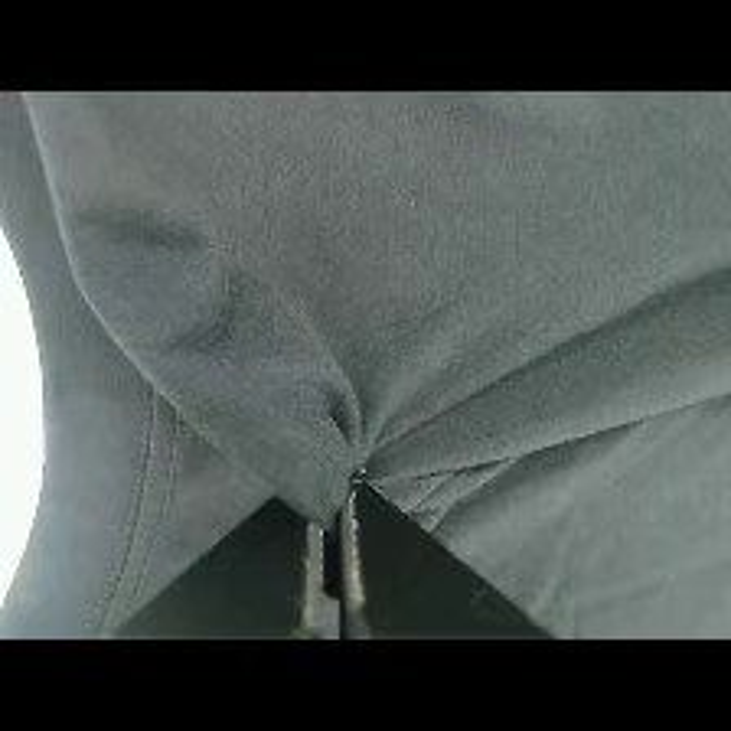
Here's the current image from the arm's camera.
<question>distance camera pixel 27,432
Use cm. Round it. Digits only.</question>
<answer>18</answer>
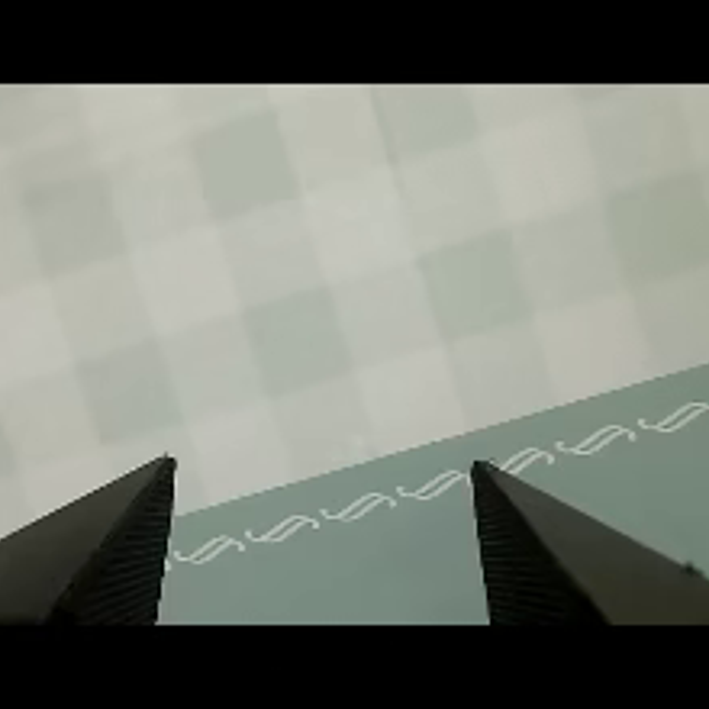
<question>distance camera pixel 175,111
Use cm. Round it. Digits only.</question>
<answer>32</answer>
